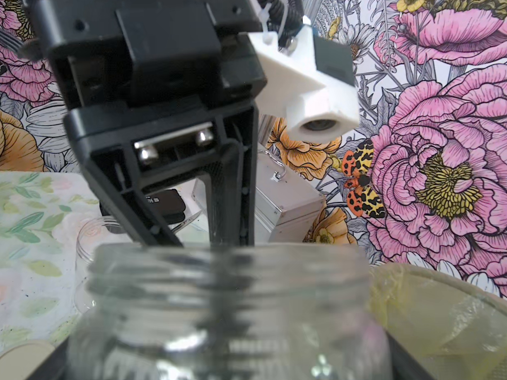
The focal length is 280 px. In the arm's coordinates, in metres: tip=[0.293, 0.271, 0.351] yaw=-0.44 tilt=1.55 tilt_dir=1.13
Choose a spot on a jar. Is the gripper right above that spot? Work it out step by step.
Jar: at (207, 320)
Where the gripper would land: below the image
Gap right in the image: about -0.015 m
Gap up in the image: about -0.022 m (measured parallel to the ground, though from here the point appears above the landing spot)
Image right, in the arm's axes = (cos(yaw), sin(yaw)) = (cos(-0.44), sin(-0.44)) = (0.905, -0.426)
Image up, in the arm's axes = (-sin(yaw), cos(yaw)) = (0.426, 0.905)
Move = gap right * image right + gap up * image up = -0.015 * (0.905, -0.426) + (-0.022) * (0.426, 0.905) = (-0.023, -0.014) m
Target = tip + move = (0.293, 0.271) + (-0.023, -0.014) = (0.270, 0.257) m
Distance to move = sqrt((-0.023)^2 + (-0.014)^2) = 0.027 m
Lined up (within 0.02 m)? 0.027 >= 0.02, so no
